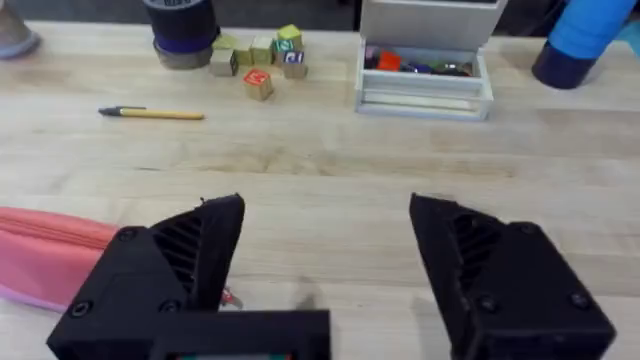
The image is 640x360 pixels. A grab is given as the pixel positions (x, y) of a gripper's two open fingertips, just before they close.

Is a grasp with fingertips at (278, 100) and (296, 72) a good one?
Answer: No

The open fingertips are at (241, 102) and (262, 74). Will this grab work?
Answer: Yes

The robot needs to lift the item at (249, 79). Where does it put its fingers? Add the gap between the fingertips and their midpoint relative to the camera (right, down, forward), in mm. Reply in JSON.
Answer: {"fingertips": [[230, 94], [287, 88]], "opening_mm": 83, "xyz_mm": [-95, -122, 536]}

